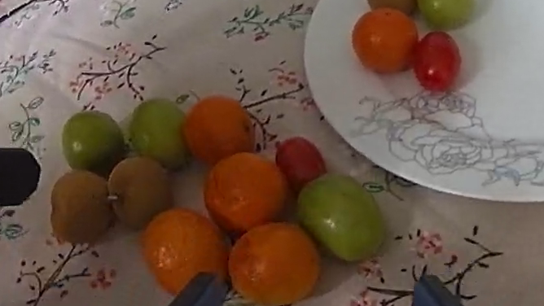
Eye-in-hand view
[request] With a dark bar growing down from the image's top, would the orange seen at [274, 264] stay uncovered longer than the cherry tomato seen at [437, 59]?
[reply] Yes
[request] If this image were split down the middle into two tiles, which tile would hold the cherry tomato seen at [437, 59], right or left?
[reply] Right
[request] Shove the cherry tomato seen at [437, 59] away from the orange seen at [274, 264]: does it go left or right in this picture?
[reply] Right
